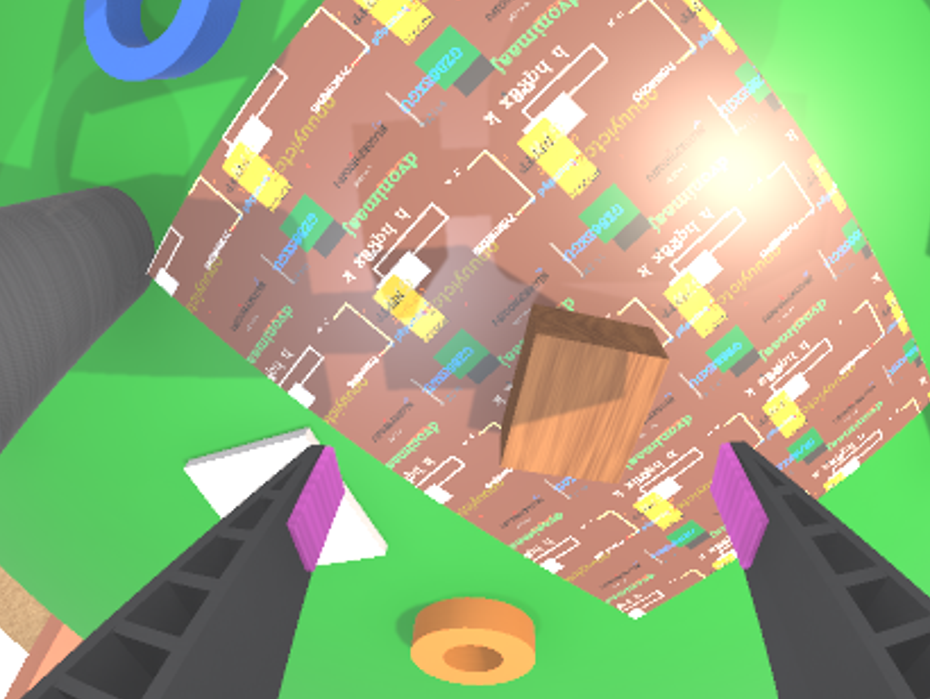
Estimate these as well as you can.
If I wanted my jaws lined up with the roll of tape seen at (472, 627), how far would I slide sideways? Use a full sentence.
Answer:
The lateral move that lines the hand up with the roll of tape seen at (472, 627) is 0.9 inches to the left.
Where's the tile seen at (264, 459) relative to the claw, left or right? Use a full sentence.
Answer:
With the gripper as reference, the tile seen at (264, 459) sits to the left.
What's the left-right and up-down distance between where the gripper is pointing and the book? Use a full sentence.
Answer:
You point straight at the book after moving 0.3 inches to the right and 1.9 inches up.
In the tool frame, what is the left/right and up/down move toward the spot at (833, 232)? Use a full sentence.
Answer:
Lining the jaws up with the spot at (833, 232) requires a translation of 3.5 inches to the right and 1.5 inches up.
sideways move needed to align with the block seen at (579, 396)? Use a full sentence.
Answer:
Measured left/right from the fingertips, the block seen at (579, 396) sits 0.5 inches to the right.
does the gripper need to shift left to line up with the cup
Answer:
Yes
I'd like to know the vertical offset, gripper frame, from my fingers' line to the cup. Use a full sentence.
Answer:
In the eye-in-hand camera, the up/down gap between the gripper's aim and the cup is 1.5 inches up.
